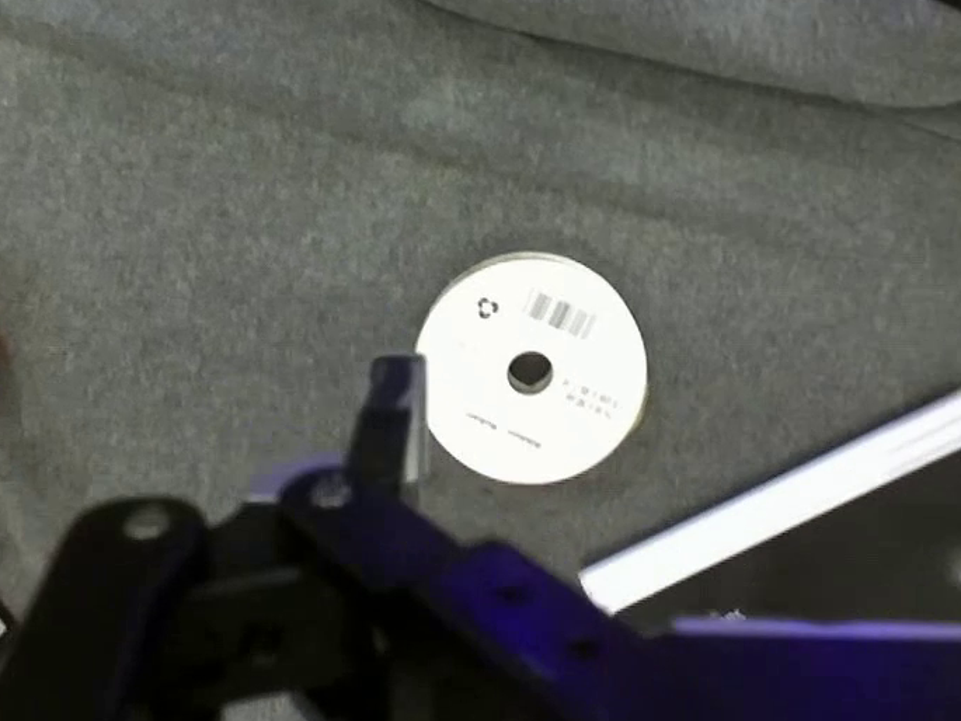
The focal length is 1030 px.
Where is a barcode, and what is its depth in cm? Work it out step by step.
Position in the image: (547, 309)
Edge pixels: (528, 302), (592, 327)
Size in the image = √((592 - 528)² + (327 - 302)²) = 69 px
Actual size ≈ 3.0 cm
Depth = focal length · actual size / size in the image = 1030 · 3.0 / 69 = 44.8 cm
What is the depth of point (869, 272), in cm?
46.6
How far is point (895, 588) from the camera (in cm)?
48.5
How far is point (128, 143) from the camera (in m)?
0.446
